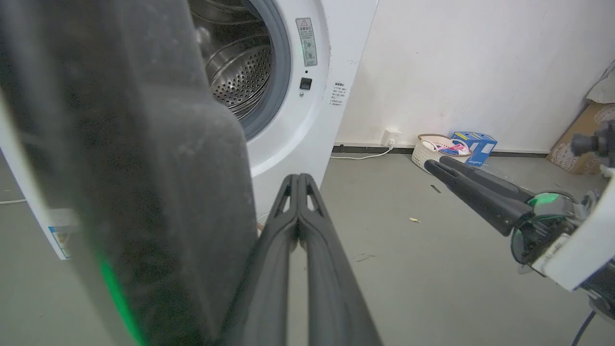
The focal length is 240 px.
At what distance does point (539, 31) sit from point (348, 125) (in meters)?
1.135

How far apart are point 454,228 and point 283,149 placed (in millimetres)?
833

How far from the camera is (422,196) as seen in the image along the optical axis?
109.8cm

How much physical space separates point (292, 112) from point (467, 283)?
0.776 m

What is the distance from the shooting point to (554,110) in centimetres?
153.2

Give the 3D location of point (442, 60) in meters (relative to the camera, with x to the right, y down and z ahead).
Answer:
(0.674, -0.527, 1.126)

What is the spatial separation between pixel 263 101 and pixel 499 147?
74.17 inches

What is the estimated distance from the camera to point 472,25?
3.432ft

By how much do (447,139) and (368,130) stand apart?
55.6cm

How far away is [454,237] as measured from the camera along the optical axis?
0.909m

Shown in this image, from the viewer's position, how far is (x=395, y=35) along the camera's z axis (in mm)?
988

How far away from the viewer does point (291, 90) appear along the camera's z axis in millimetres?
464

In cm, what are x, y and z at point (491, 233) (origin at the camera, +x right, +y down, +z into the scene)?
(78.8, 27.5, 96.7)

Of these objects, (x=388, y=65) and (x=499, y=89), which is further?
(x=499, y=89)

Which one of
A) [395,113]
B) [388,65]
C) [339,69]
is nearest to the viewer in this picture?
[339,69]

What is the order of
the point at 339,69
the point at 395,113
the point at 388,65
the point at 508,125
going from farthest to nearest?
the point at 508,125, the point at 395,113, the point at 388,65, the point at 339,69

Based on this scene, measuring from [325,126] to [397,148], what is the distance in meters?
1.013

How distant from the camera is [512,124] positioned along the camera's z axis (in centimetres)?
152.9

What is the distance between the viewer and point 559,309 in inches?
27.91

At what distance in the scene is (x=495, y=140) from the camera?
147.9 centimetres

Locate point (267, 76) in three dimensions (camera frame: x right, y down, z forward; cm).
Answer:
(-7.4, -18.2, 46.5)

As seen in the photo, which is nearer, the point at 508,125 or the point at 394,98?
the point at 394,98

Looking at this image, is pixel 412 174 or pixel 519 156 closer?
pixel 412 174
